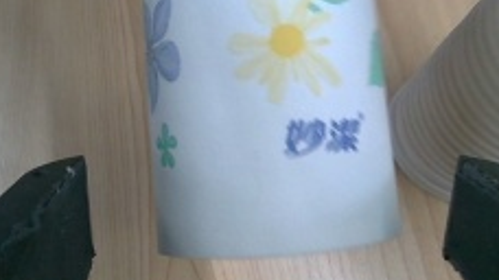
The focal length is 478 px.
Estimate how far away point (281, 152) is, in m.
0.09
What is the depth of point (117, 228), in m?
0.21
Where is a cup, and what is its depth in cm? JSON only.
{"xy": [267, 90], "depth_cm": 8.4}
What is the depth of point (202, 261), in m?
0.21
